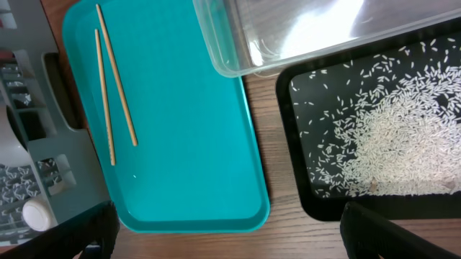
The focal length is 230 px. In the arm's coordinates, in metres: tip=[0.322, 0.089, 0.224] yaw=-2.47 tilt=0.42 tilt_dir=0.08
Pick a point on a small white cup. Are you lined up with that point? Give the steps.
Small white cup: pixel (15, 157)
Where the gripper would land: (289, 123)
Offset right in the image ≈ -0.403 m
Offset up in the image ≈ -0.064 m
Image right, in the arm's axes = (cos(yaw), sin(yaw)) = (cos(-2.47), sin(-2.47)) = (-0.783, -0.622)
Image up, in the arm's axes = (-sin(yaw), cos(yaw)) = (0.622, -0.783)
Move = offset right · image right + offset up · image up = -0.403 · (-0.783, -0.622) + (-0.064) · (0.622, -0.783) = (0.276, 0.301) m
Goal = tip + move = (0.322, 0.089) + (0.276, 0.301) = (0.598, 0.390) m
Distance to move = √(0.276² + 0.301²) = 0.408 m
Lined up (within 0.02 m)? 0.408 ≥ 0.02, so no
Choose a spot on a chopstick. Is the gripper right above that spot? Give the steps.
Chopstick: pixel (133, 139)
Where the gripper would land: (289, 123)
Offset right in the image ≈ -0.261 m
Offset up in the image ≈ -0.048 m
Image right, in the arm's axes = (cos(yaw), sin(yaw)) = (cos(-2.47), sin(-2.47)) = (-0.783, -0.622)
Image up, in the arm's axes = (-sin(yaw), cos(yaw)) = (0.622, -0.783)
Move = offset right · image right + offset up · image up = -0.261 · (-0.783, -0.622) + (-0.048) · (0.622, -0.783) = (0.175, 0.200) m
Goal = tip + move = (0.322, 0.089) + (0.175, 0.200) = (0.497, 0.289) m
Distance to move = √(0.175² + 0.200²) = 0.266 m
Lined up (within 0.02 m)? 0.266 ≥ 0.02, so no
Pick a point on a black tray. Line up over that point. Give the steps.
Black tray: pixel (437, 206)
Where the gripper would land: (289, 123)
Offset right in the image ≈ 0.165 m
Offset up in the image ≈ -0.080 m
Image right, in the arm's axes = (cos(yaw), sin(yaw)) = (cos(-2.47), sin(-2.47)) = (-0.783, -0.622)
Image up, in the arm's axes = (-sin(yaw), cos(yaw)) = (0.622, -0.783)
Move = offset right · image right + offset up · image up = 0.165 · (-0.783, -0.622) + (-0.080) · (0.622, -0.783) = (-0.179, -0.040) m
Goal = tip + move = (0.322, 0.089) + (-0.179, -0.040) = (0.143, 0.049) m
Distance to move = √((-0.179)² + (-0.040)²) = 0.183 m
Lined up before moving (within 0.02 m)? 0.183 ≥ 0.02, so no
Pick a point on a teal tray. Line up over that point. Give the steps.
Teal tray: pixel (184, 180)
Where the gripper would land: (289, 123)
Offset right in the image ≈ -0.162 m
Offset up in the image ≈ -0.107 m
Image right, in the arm's axes = (cos(yaw), sin(yaw)) = (cos(-2.47), sin(-2.47)) = (-0.783, -0.622)
Image up, in the arm's axes = (-sin(yaw), cos(yaw)) = (0.622, -0.783)
Move = offset right · image right + offset up · image up = -0.162 · (-0.783, -0.622) + (-0.107) · (0.622, -0.783) = (0.060, 0.185) m
Goal = tip + move = (0.322, 0.089) + (0.060, 0.185) = (0.382, 0.274) m
Distance to move = √(0.060² + 0.185²) = 0.194 m
Lined up before moving (within 0.02 m)? 0.194 ≥ 0.02, so no
